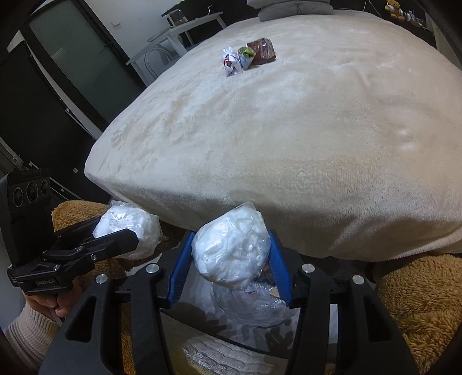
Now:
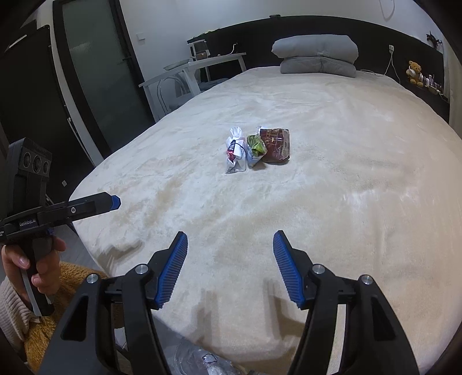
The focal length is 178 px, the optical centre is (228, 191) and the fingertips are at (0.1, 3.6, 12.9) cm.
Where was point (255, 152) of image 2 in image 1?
[246, 54]
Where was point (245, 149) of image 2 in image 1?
[238, 58]
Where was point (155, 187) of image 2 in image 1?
[168, 102]
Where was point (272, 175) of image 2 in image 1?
[264, 67]
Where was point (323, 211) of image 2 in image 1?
[309, 69]
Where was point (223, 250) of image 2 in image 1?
[236, 108]
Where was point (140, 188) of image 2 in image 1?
[154, 109]
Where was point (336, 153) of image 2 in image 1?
[314, 48]
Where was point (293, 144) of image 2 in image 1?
[277, 49]
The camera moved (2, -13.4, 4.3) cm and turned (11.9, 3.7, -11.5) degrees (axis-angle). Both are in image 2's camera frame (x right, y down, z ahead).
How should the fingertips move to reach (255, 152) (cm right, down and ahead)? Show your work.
Same point in image 1: (246, 54)
Lens distortion: too large to triangulate
Depth ~ 28.2 cm
Right of the camera ~ 4.3 cm
Down from the camera ~ -6.4 cm
From the fingertips = (right, down, depth) - fingertips = (4.3, -6.4, 28.2) - (0.1, 3.6, 12.9) = (4.2, -10.0, 15.3) cm
Between the fingers? no
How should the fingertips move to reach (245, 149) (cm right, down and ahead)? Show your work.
Same point in image 1: (238, 58)
Lens distortion: too large to triangulate
Depth ~ 30.6 cm
Right of the camera ~ 2.9 cm
Down from the camera ~ -7.4 cm
From the fingertips = (right, down, depth) - fingertips = (2.9, -7.4, 30.6) - (0.1, 3.6, 12.9) = (2.8, -11.0, 17.7) cm
Between the fingers? no
